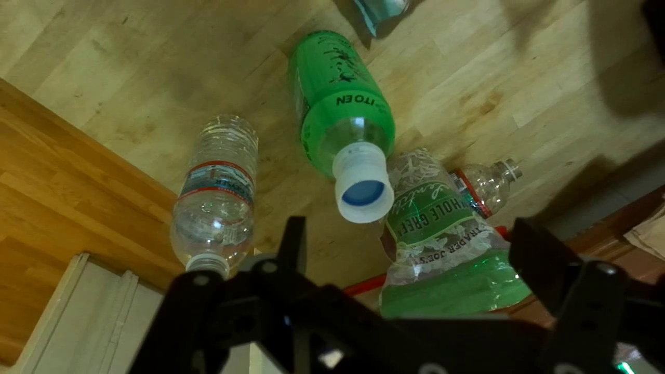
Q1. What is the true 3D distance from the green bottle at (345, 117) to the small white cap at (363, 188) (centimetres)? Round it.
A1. 5 centimetres.

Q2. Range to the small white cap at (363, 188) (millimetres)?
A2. 217 millimetres.

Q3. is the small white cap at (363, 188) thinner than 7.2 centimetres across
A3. Yes.

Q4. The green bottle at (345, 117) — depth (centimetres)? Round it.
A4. 23 centimetres.

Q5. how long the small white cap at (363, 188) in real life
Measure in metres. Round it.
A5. 0.05 metres.

